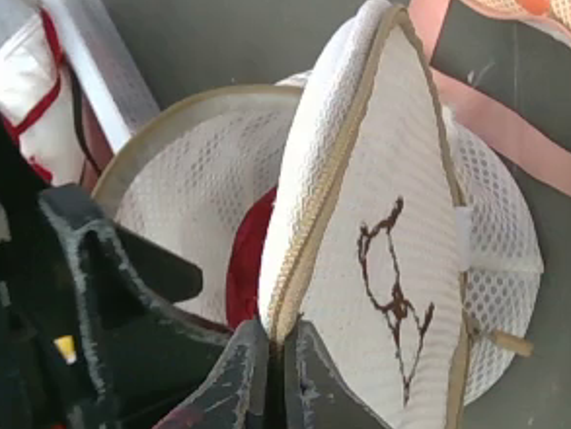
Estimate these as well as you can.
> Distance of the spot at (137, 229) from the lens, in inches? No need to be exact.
roughly 13 inches
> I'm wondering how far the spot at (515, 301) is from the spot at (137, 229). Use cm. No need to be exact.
roughly 17 centimetres
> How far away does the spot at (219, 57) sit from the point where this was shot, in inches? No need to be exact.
roughly 20 inches
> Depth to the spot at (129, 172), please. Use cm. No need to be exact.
roughly 32 centimetres
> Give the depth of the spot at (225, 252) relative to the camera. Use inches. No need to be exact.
roughly 14 inches
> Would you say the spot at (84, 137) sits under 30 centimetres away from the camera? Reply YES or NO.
NO
